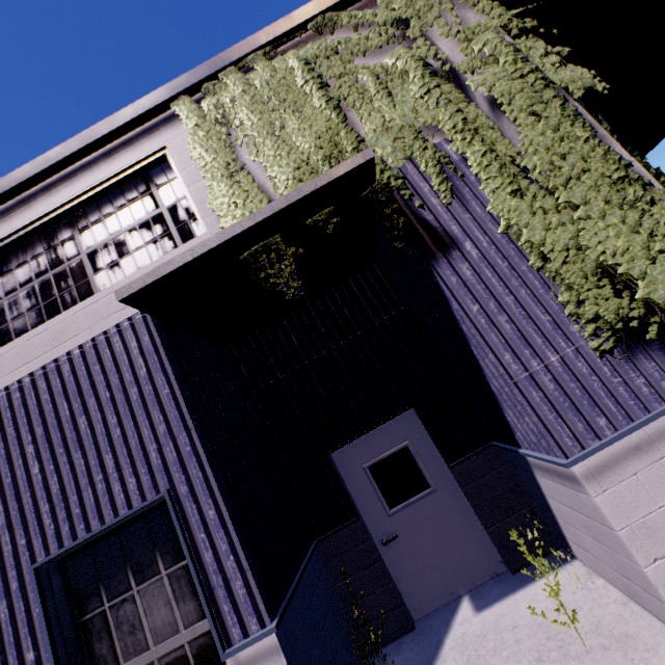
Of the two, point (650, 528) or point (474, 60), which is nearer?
point (650, 528)

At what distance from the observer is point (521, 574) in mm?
4406

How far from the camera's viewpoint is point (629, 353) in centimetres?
308

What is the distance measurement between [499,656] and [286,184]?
5539mm

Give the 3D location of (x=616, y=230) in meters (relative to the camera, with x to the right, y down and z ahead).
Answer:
(2.60, -0.94, 3.04)

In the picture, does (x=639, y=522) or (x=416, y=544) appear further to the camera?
(x=416, y=544)

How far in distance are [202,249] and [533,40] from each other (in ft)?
14.5

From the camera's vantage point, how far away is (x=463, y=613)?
4.27 m

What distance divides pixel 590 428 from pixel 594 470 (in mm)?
350

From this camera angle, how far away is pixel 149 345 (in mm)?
3768

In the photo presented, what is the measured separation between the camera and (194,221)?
167 inches

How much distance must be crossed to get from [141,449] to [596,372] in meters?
4.55

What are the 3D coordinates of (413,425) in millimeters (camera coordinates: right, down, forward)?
(1267, 1463, 5230)

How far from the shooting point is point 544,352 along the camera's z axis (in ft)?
10.4

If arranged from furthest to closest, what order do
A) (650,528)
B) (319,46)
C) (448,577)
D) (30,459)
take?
(448,577) > (319,46) > (30,459) > (650,528)

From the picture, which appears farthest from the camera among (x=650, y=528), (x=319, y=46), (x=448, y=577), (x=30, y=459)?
(x=448, y=577)

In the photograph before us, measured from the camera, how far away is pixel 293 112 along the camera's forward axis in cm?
416

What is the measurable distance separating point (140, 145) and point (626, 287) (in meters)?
5.93

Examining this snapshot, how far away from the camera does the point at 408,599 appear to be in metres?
4.71

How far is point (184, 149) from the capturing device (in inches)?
172

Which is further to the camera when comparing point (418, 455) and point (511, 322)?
point (418, 455)

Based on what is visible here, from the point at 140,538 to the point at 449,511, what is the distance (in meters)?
4.01

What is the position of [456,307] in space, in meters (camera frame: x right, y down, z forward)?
(1.29, -0.27, 3.46)
